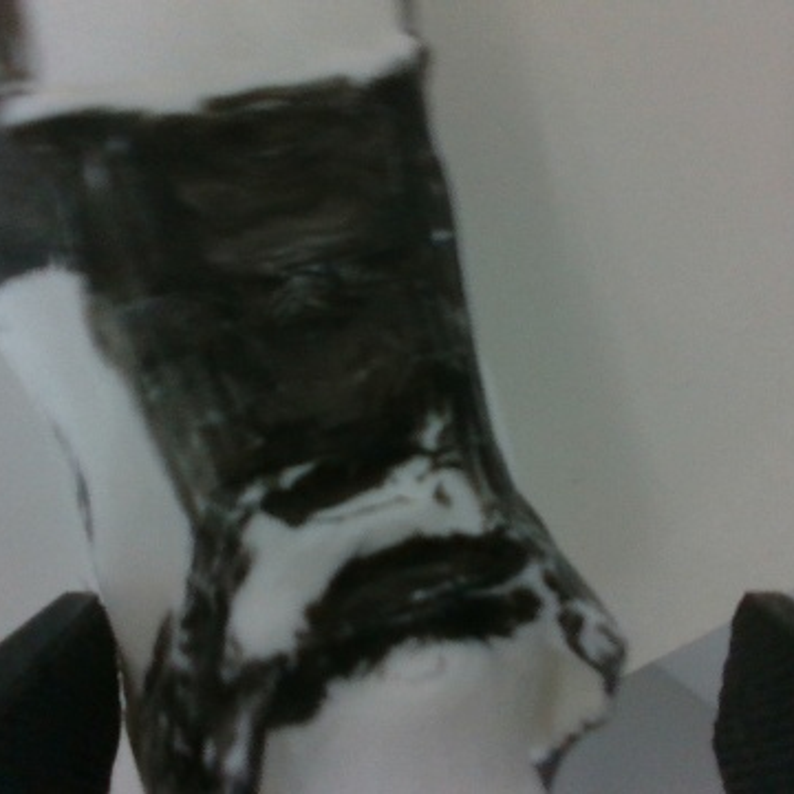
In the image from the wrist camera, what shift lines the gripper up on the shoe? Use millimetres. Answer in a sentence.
The sideways and vertical offset from the gripper's axis to the shoe is 14 millimetres left and 39 millimetres up.
